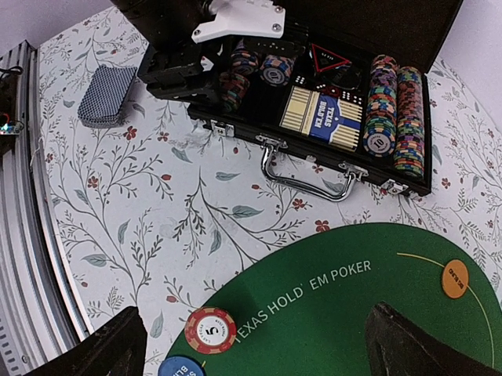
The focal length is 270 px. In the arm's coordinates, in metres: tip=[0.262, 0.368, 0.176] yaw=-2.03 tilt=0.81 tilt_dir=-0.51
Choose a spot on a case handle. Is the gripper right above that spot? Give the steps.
Case handle: pixel (354, 172)
Going straight down, the gripper lands at: (248, 299)
Error right in the image ≈ 0.121 m
Error up in the image ≈ 0.128 m
Image right, in the arm's axes = (cos(yaw), sin(yaw)) = (cos(-2.03), sin(-2.03)) = (-0.443, -0.896)
Image up, in the arm's axes = (-sin(yaw), cos(yaw)) = (0.896, -0.443)
Move = error right * image right + error up * image up = 0.121 * (-0.443, -0.896) + 0.128 * (0.896, -0.443) = (0.061, -0.165) m
Goal = tip + move = (0.262, 0.368) + (0.061, -0.165) = (0.323, 0.203) m
Distance to move = sqrt(0.061^2 + (-0.165)^2) = 0.176 m
Lined up (within 0.02 m)? 0.176 >= 0.02, so no
